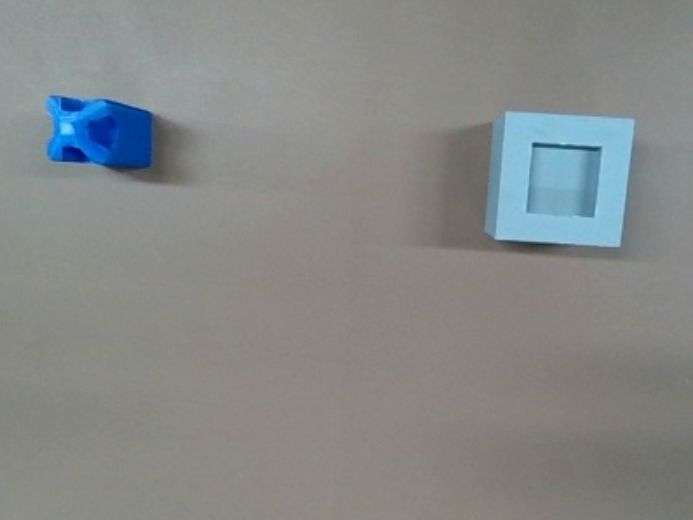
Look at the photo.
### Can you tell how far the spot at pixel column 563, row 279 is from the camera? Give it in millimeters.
around 553 mm

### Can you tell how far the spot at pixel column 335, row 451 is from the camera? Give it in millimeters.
around 585 mm

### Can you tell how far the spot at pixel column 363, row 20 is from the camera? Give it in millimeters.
around 546 mm

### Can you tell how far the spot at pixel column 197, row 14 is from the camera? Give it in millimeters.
around 557 mm

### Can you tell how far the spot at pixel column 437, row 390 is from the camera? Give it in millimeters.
around 572 mm

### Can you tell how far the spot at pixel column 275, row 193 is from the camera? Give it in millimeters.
around 567 mm

